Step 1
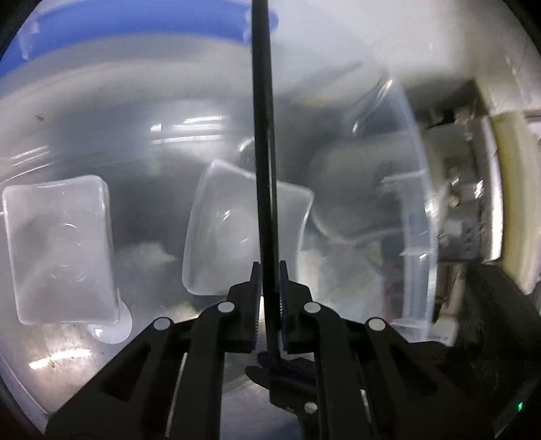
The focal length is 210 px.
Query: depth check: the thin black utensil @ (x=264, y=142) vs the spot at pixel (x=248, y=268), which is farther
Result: That's the spot at pixel (x=248, y=268).
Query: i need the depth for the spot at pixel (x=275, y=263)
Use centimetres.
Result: Somewhere near 10.0 centimeters.
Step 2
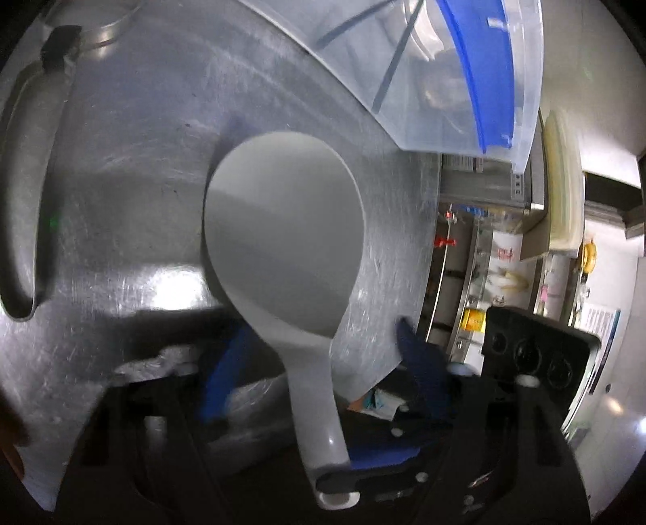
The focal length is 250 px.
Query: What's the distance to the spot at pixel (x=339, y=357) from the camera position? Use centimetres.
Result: It's about 22.8 centimeters away.
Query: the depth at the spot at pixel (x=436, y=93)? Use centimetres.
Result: The spot at pixel (x=436, y=93) sits about 14.3 centimeters away.
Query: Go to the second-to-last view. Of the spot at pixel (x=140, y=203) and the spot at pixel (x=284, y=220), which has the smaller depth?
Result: The spot at pixel (x=140, y=203) is closer.
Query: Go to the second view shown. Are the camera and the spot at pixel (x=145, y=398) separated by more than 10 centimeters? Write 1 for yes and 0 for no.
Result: 0
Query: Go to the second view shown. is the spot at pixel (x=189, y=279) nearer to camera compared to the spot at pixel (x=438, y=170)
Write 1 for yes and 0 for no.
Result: 1
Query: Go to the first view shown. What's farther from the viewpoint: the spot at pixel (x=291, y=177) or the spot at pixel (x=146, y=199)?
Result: The spot at pixel (x=291, y=177), I'd say.
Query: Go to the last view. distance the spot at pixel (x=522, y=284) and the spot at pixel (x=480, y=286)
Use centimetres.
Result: Somewhere around 54.3 centimeters.
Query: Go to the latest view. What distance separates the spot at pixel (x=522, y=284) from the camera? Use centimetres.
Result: The depth is 210.0 centimeters.
